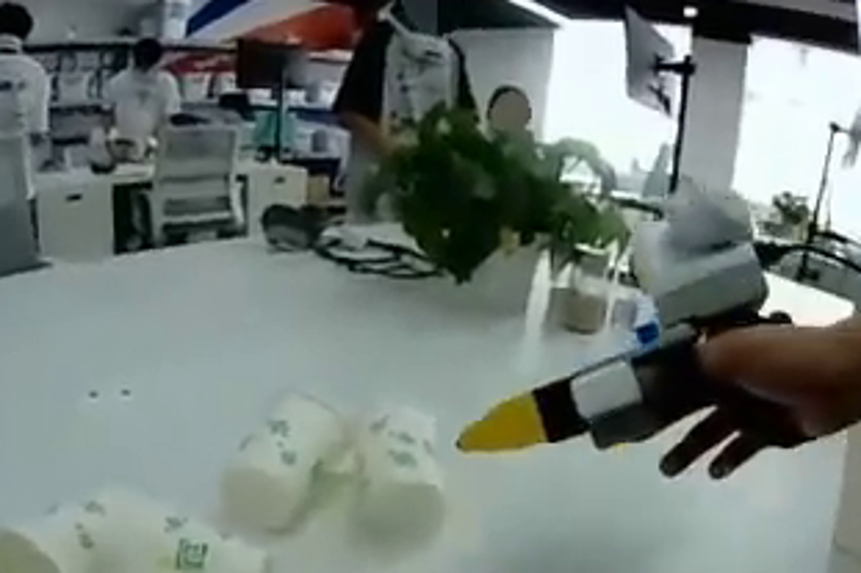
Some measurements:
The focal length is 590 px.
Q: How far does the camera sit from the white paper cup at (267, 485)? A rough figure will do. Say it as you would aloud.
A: Three hundred sixty-one millimetres
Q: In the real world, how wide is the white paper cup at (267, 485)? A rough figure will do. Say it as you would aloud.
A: Fifty-four millimetres
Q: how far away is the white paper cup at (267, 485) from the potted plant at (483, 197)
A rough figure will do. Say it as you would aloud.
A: Five hundred twenty-four millimetres
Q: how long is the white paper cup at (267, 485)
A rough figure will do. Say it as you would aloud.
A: Ninety-nine millimetres
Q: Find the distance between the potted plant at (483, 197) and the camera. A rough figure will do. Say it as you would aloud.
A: Seven hundred forty-four millimetres
